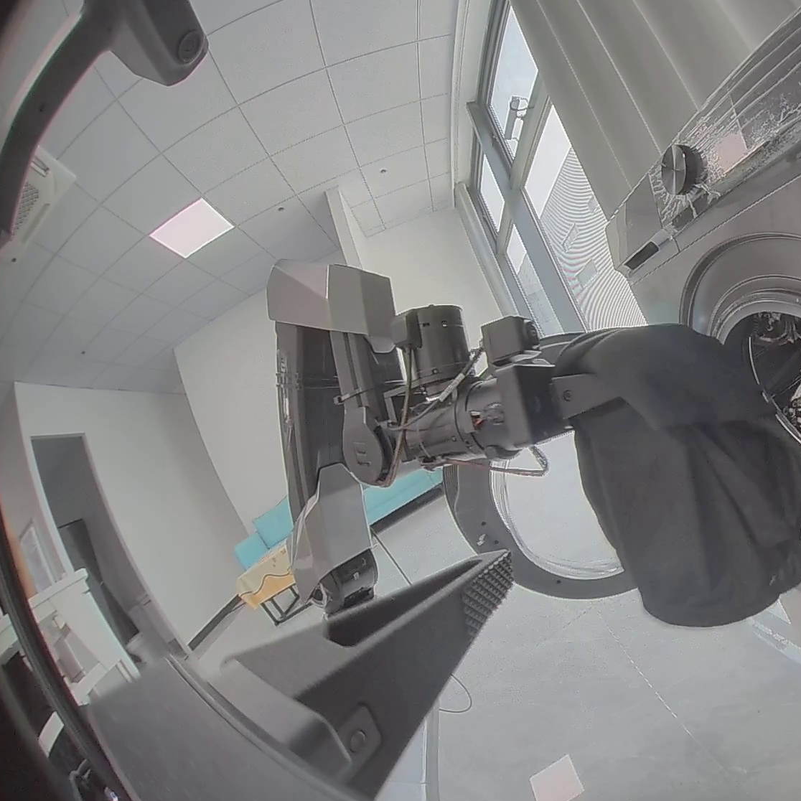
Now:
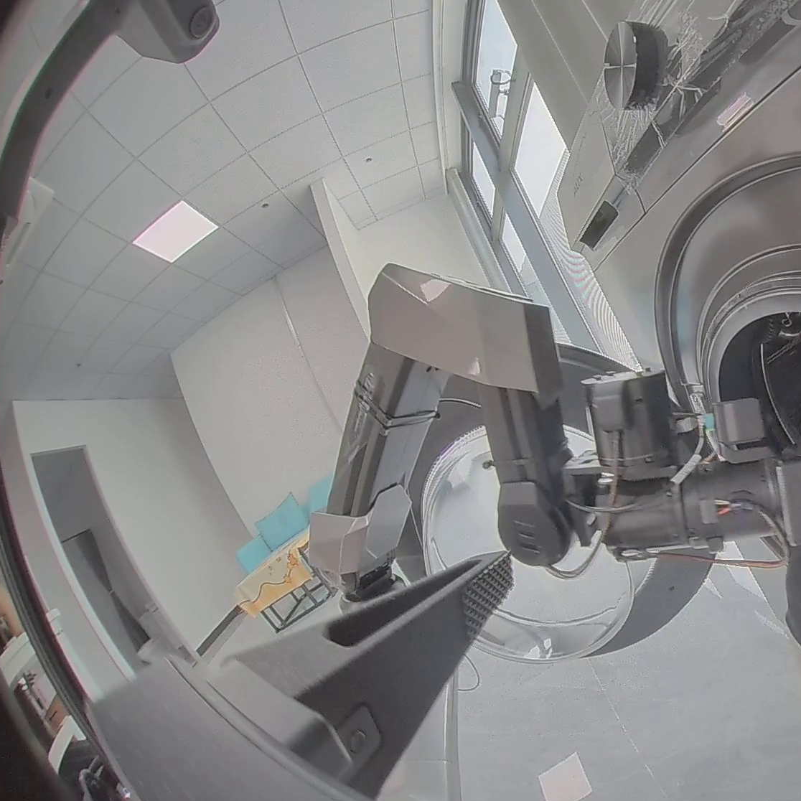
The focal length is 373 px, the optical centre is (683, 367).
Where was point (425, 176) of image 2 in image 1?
[435, 189]
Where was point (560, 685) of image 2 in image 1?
[575, 639]
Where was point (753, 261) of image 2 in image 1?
[744, 284]
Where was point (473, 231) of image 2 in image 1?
[477, 241]
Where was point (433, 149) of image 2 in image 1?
[445, 164]
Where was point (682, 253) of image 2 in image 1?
[700, 277]
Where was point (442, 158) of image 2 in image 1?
[452, 172]
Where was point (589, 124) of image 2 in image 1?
[641, 191]
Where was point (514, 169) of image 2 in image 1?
[525, 188]
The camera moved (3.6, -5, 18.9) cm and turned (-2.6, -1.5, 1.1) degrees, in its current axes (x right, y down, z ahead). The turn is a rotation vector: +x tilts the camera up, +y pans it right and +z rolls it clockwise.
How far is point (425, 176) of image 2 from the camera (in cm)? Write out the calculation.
Same point in image 1: (435, 189)
Lens distortion: too large to triangulate
Depth ≈ 298.1 cm
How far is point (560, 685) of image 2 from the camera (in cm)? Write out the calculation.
Same point in image 1: (575, 639)
Lens distortion: too large to triangulate
Depth ≈ 67.1 cm
